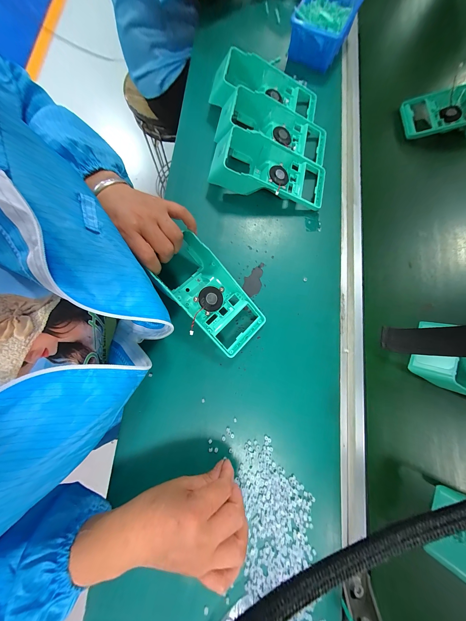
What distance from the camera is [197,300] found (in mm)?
286

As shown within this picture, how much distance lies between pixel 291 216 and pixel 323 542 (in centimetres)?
45.7

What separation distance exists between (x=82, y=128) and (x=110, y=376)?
323 mm

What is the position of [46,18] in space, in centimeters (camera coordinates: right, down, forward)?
(-137.0, -214.4, 153.5)

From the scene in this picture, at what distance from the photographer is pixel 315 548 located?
25.9cm

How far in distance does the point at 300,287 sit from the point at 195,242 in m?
0.172

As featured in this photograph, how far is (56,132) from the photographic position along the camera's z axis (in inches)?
9.77

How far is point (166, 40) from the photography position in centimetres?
50.9

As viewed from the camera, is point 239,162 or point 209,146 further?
point 209,146

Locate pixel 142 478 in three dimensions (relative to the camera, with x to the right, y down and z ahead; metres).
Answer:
(-0.113, 0.211, 0.262)

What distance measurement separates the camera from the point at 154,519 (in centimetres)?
20.5

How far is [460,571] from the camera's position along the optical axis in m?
0.231

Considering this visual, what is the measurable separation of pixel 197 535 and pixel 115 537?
0.081 meters

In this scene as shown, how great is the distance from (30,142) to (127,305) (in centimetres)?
16.2

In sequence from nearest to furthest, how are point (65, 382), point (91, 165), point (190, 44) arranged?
1. point (65, 382)
2. point (91, 165)
3. point (190, 44)

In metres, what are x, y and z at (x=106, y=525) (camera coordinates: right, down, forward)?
(-0.126, 0.214, 0.208)

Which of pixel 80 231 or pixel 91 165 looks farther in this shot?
pixel 91 165

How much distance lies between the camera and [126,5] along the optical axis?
48.4cm

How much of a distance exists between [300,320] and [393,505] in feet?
0.907

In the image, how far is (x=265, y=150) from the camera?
1.125 feet

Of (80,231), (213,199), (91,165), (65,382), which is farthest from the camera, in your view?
(213,199)

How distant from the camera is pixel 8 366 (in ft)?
0.557

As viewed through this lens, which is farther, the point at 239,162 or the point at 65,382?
the point at 239,162
